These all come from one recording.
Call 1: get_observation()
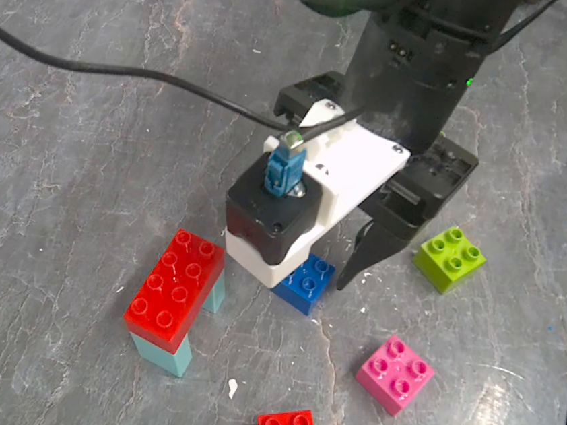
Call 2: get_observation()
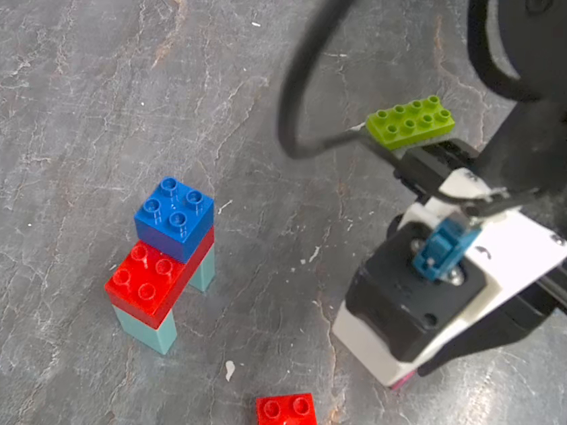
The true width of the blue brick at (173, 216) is 4 centimetres.
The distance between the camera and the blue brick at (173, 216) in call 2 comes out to 23 centimetres.
